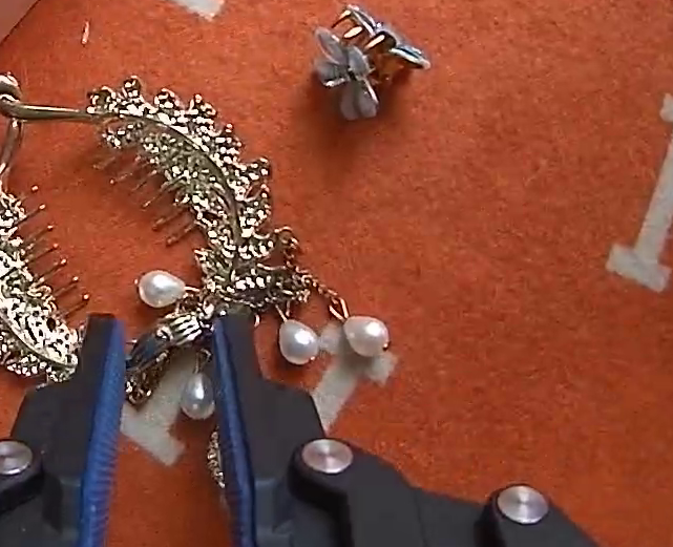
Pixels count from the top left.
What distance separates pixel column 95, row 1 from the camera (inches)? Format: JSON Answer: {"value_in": 5.3}
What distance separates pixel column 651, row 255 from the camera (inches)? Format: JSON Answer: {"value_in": 5.4}
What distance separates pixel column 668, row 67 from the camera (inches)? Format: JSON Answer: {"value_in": 5.5}
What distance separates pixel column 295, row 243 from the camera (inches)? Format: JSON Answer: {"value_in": 5.3}
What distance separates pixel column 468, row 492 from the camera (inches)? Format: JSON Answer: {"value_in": 5.3}
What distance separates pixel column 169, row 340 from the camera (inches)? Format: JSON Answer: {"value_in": 5.1}
